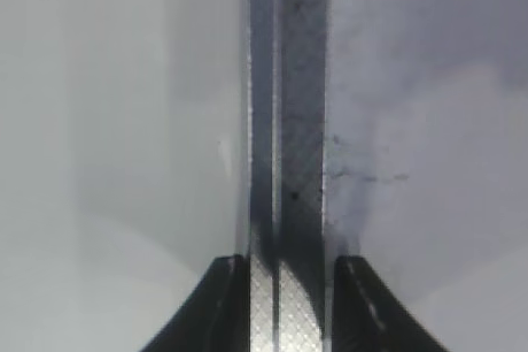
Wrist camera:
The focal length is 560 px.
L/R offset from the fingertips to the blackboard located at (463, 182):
right 1.5 in
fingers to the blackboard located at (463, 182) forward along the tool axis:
0.5 in
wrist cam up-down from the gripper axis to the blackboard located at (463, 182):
up 0.9 in
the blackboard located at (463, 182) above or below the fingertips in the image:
above
